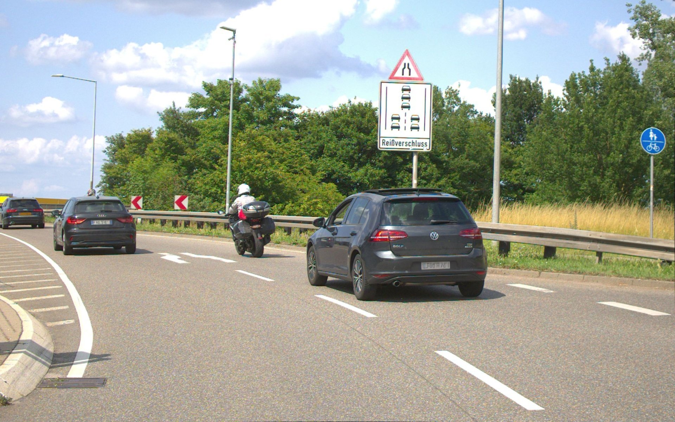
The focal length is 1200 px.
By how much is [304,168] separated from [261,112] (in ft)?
20.1

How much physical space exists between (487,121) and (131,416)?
70995mm

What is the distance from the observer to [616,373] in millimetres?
10028

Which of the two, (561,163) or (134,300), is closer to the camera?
(134,300)

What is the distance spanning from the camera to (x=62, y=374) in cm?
1004

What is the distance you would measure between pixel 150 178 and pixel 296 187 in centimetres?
723

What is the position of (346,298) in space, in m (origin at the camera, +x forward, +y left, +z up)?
(16.64, -0.16, -1.25)

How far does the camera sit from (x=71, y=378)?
979 centimetres

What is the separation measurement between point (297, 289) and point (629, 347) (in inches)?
286

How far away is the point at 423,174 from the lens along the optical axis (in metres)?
70.8

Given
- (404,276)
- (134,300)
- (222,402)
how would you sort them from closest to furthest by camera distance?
(222,402)
(404,276)
(134,300)

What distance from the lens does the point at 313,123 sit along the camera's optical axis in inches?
2933

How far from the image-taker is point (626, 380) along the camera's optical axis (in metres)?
9.69

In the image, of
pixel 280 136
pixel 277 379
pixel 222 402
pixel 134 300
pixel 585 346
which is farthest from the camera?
pixel 280 136

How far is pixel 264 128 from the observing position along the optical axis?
201 ft

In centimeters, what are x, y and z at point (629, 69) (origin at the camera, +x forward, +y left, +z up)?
(7136, -1742, 808)

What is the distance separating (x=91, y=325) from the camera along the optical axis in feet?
44.9

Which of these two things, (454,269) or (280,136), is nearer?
(454,269)

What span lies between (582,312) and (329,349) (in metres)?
4.27

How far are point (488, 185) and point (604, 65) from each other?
11.9m

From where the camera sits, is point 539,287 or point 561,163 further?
point 561,163

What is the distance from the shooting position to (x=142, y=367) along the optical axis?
10.4m

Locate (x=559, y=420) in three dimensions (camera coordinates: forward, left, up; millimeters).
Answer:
(8018, -1494, -1410)
